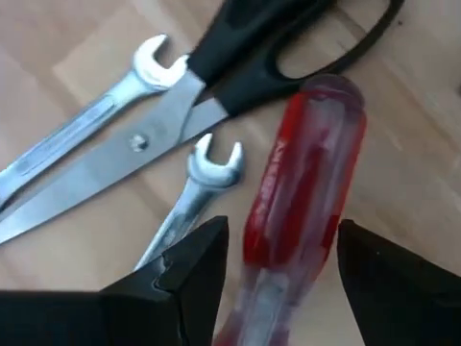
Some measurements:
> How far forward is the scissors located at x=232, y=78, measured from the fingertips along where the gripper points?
about 3.1 cm
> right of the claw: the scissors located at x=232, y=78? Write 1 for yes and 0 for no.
0
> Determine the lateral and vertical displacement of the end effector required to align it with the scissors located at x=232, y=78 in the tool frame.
left 1.9 cm, then up 4.8 cm
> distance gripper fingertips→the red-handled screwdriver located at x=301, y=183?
about 2.0 cm
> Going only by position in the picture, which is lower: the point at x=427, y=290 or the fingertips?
the point at x=427, y=290
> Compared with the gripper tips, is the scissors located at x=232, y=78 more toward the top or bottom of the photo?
top
